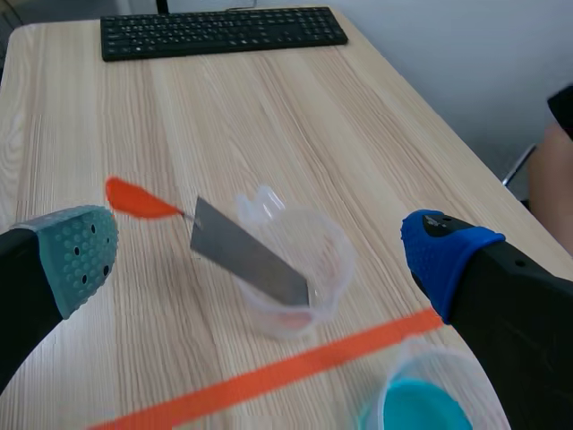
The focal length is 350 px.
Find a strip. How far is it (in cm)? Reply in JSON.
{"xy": [174, 412], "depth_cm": 26.8}
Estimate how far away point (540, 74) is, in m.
0.677
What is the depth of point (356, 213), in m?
0.403
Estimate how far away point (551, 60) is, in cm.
65.3
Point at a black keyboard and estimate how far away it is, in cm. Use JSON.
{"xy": [175, 35], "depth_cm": 57.5}
